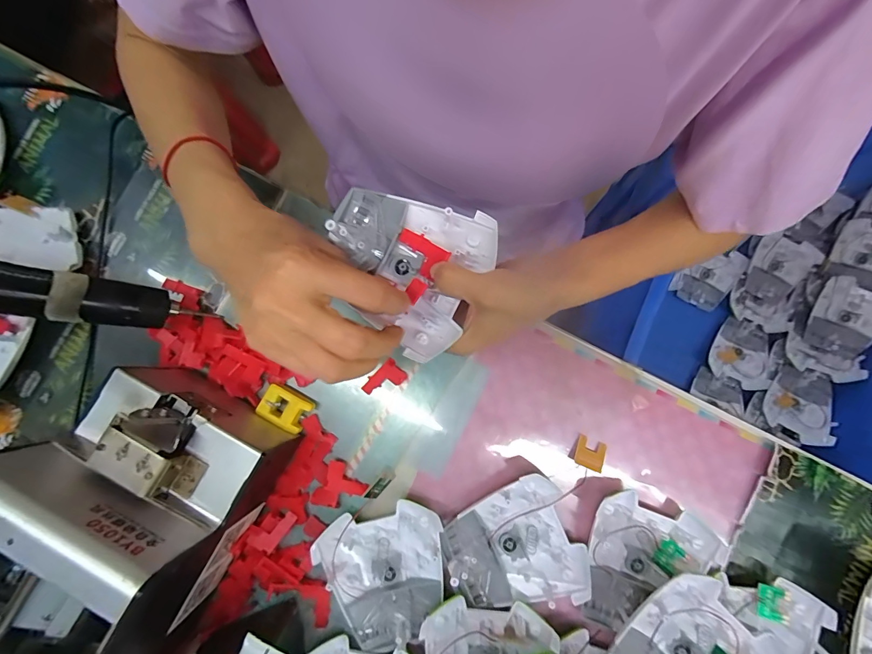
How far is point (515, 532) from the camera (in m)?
0.30
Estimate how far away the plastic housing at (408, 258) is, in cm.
25.5
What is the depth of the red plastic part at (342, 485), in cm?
32.3
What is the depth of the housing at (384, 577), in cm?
30.9
